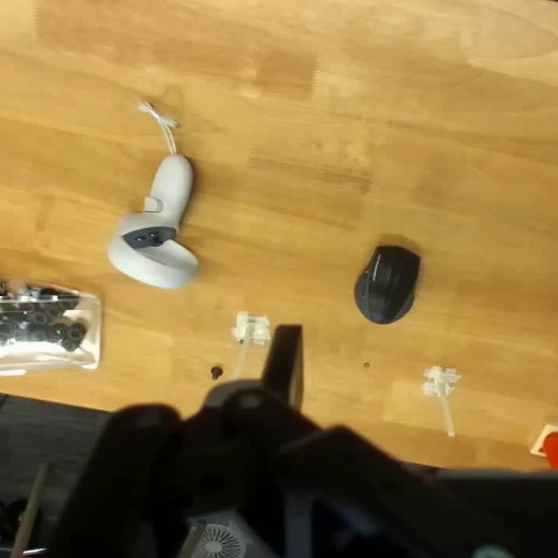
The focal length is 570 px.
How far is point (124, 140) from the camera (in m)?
0.60
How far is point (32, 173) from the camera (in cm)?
62.4
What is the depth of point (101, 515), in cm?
8.4
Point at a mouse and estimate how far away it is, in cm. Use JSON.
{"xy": [389, 277], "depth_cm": 65.0}
